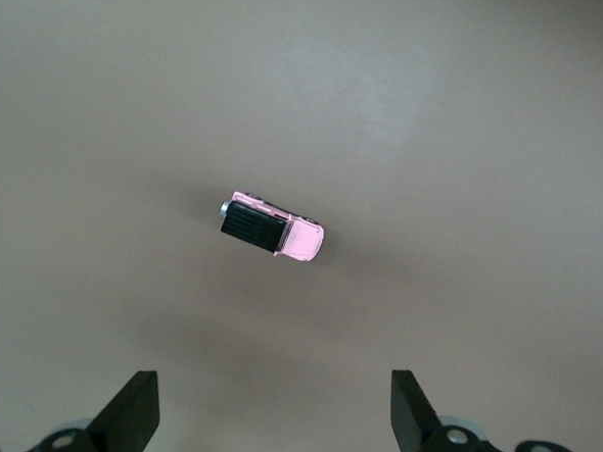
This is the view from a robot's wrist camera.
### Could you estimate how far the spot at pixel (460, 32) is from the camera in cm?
Roughly 46.7 centimetres

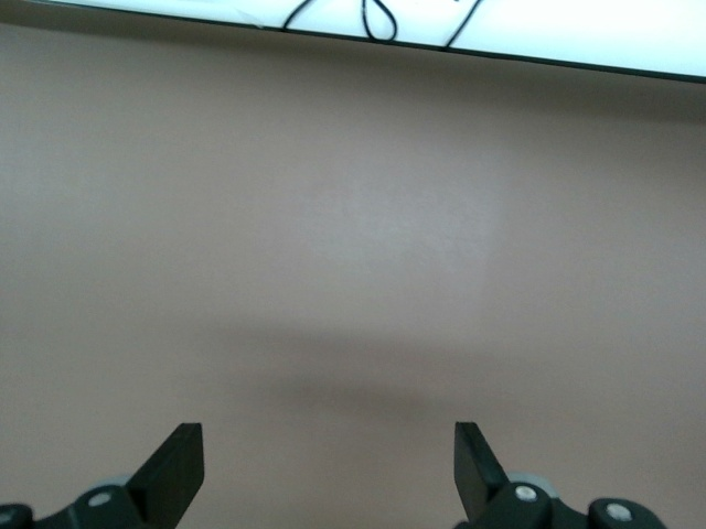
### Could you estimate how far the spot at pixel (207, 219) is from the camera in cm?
Roughly 57.4 centimetres

